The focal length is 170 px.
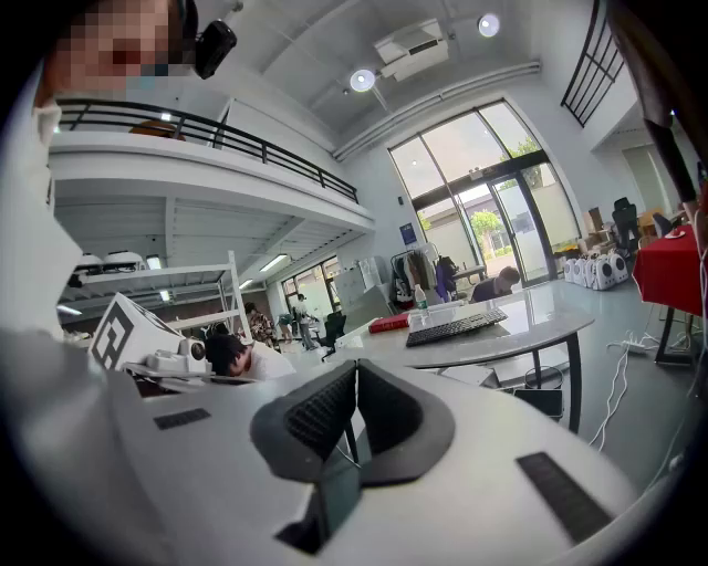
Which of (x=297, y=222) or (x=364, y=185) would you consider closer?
(x=297, y=222)

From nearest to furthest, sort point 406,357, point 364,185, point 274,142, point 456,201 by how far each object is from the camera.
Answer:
point 406,357 → point 274,142 → point 456,201 → point 364,185

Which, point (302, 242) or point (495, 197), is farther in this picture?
point (302, 242)

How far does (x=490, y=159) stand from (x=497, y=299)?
3.973 m

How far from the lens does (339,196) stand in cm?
314.6

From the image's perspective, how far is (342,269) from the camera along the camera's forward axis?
472.5 cm

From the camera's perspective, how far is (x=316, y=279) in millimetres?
5536

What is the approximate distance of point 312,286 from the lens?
18.630 feet

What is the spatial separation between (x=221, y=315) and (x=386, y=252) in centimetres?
352.4

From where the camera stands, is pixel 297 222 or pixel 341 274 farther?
pixel 341 274

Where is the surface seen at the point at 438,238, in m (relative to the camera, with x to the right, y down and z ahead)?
(1.964, -0.908, 3.640)

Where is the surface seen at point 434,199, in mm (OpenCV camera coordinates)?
(1885, -1846, 3561)

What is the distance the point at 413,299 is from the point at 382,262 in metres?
1.159

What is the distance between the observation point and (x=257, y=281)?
5373mm

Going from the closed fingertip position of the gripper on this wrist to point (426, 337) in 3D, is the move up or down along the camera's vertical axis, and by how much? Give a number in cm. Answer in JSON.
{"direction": "down", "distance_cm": 22.1}

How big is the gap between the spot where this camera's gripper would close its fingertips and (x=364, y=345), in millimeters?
883

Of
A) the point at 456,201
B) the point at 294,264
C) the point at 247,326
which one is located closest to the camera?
the point at 247,326

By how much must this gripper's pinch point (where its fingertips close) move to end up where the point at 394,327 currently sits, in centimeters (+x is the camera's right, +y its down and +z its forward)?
(25.9, 27.6, 92.4)

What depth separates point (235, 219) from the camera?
2.371 m

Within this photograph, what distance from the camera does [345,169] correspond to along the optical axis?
4499 millimetres

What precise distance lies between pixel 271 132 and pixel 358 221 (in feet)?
8.632

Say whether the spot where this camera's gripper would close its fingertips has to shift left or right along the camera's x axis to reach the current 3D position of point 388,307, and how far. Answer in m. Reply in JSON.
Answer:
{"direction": "right", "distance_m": 0.716}

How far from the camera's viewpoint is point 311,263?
5315 mm

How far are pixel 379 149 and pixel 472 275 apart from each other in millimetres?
4003

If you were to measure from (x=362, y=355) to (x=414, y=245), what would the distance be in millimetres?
3343

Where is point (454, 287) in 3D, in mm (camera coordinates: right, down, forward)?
(1946, 223, 2999)

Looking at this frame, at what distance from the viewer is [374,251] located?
418.2 cm
